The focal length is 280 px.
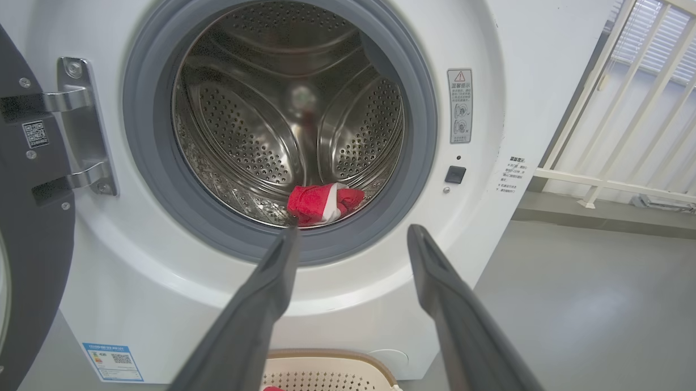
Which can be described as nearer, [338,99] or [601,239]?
[338,99]

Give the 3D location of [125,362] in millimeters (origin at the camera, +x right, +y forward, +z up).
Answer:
(-360, 427, -270)

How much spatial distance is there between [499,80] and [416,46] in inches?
3.75

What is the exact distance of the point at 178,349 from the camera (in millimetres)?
422

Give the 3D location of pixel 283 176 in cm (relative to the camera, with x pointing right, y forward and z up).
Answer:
(-16.1, 70.0, 4.5)

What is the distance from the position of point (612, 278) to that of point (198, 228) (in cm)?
147.4

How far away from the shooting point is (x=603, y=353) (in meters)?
0.707

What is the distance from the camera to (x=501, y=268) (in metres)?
0.989

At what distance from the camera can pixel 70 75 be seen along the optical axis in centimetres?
25.4

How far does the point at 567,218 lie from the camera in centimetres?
141.1

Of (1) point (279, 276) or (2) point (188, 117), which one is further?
(2) point (188, 117)

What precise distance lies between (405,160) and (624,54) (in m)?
1.659

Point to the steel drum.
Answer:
[302, 134]

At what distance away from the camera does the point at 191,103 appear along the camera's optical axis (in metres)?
0.614

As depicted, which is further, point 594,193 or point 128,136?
point 594,193

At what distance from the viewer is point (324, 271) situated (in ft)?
1.318

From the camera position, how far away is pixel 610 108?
4.347 ft

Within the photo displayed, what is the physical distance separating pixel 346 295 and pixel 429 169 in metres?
0.227
